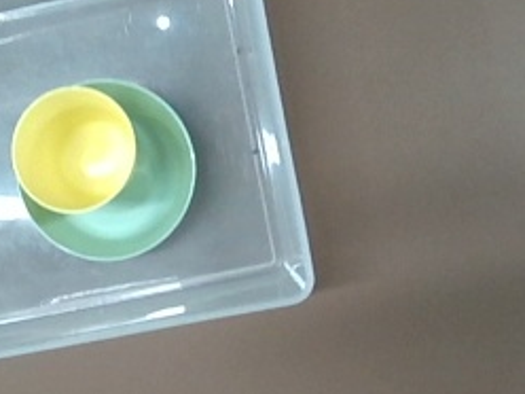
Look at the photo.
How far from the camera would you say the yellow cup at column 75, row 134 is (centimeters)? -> 51.7 centimeters
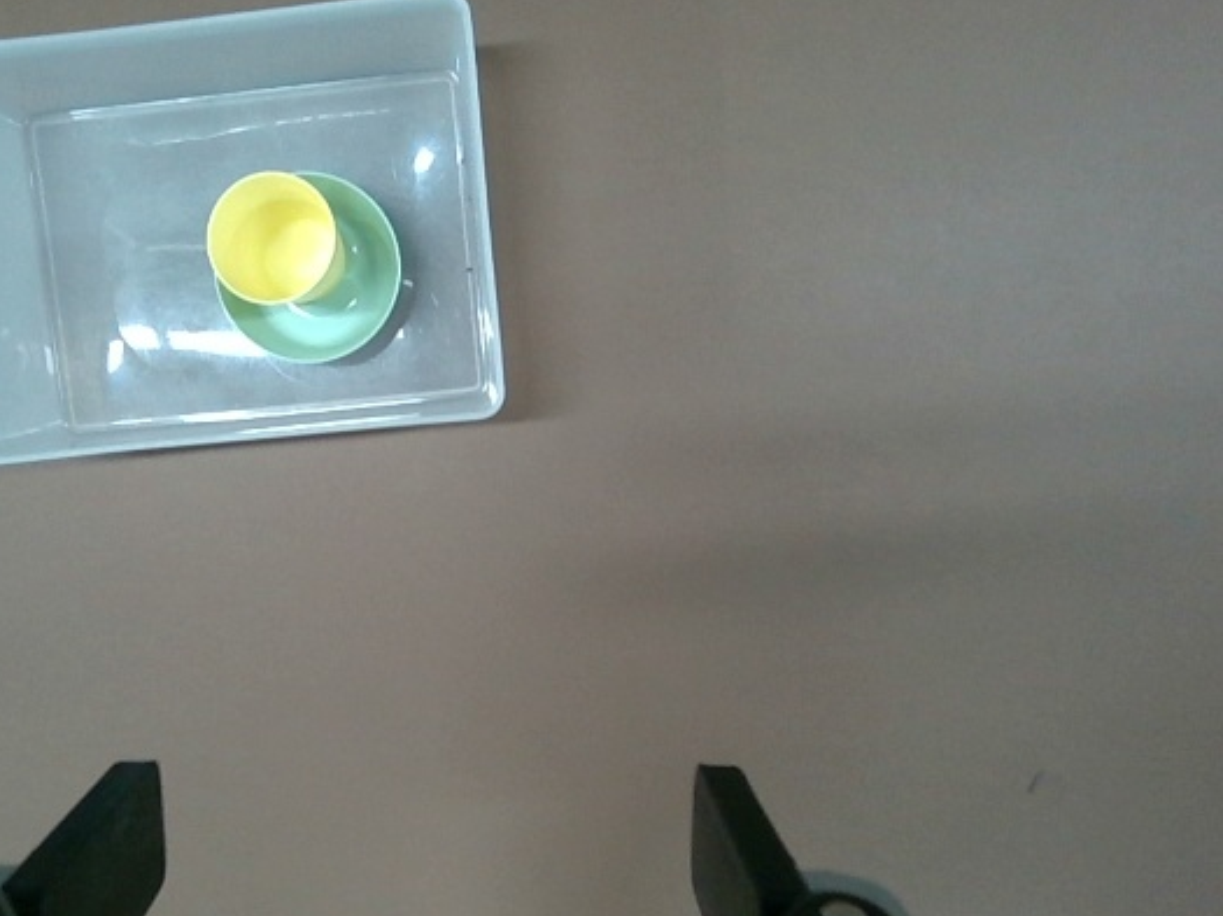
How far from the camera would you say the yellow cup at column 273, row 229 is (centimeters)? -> 54.7 centimeters
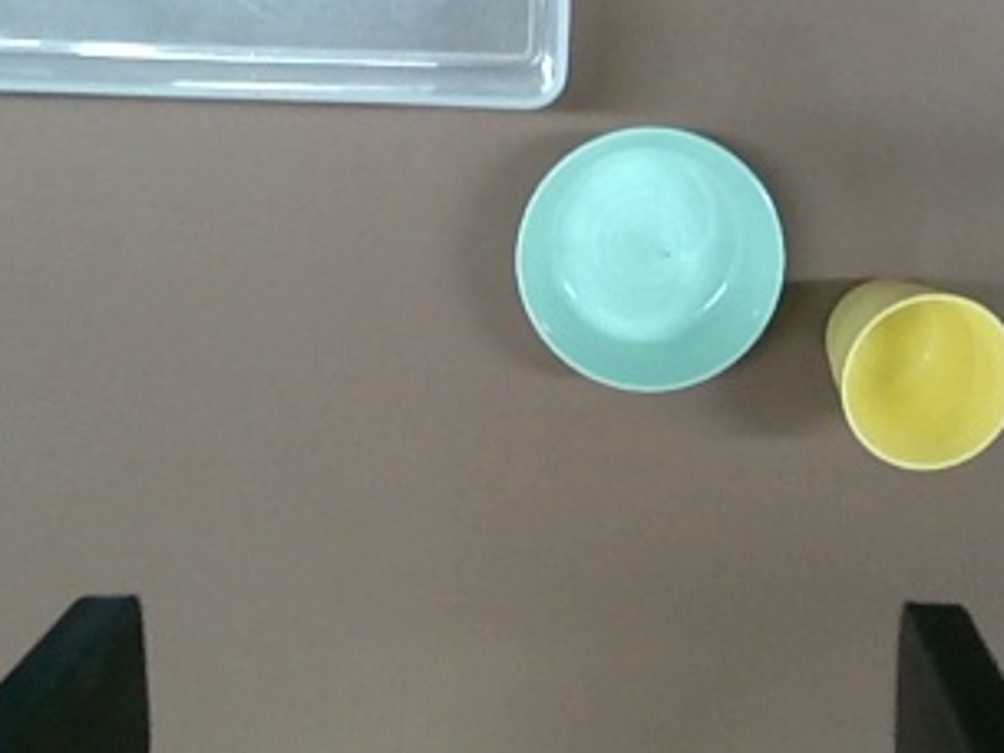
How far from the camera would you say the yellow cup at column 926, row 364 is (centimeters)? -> 58.1 centimeters
